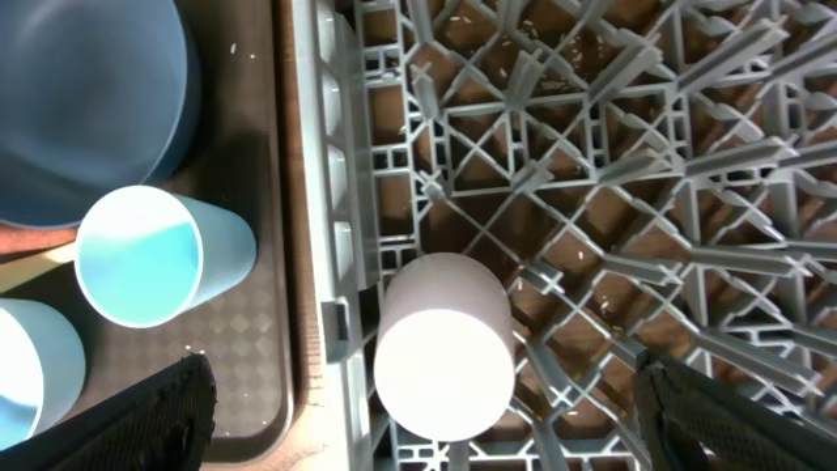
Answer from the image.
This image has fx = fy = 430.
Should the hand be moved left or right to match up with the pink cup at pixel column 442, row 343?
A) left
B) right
B
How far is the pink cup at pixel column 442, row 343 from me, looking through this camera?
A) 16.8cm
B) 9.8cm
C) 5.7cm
A
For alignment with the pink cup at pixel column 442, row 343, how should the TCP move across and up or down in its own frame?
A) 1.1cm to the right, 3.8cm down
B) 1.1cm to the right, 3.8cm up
A
